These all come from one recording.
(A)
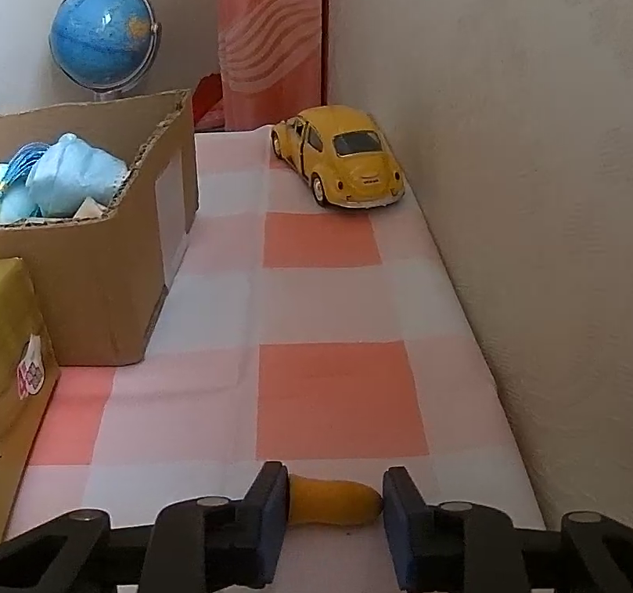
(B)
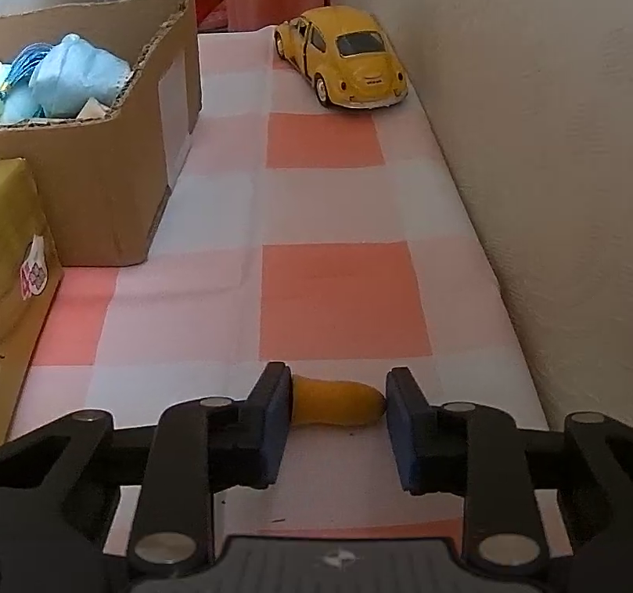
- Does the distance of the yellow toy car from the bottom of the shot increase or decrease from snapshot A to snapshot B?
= increase
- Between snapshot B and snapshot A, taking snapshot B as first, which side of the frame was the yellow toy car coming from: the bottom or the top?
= the top
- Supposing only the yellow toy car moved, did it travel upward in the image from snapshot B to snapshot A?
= no
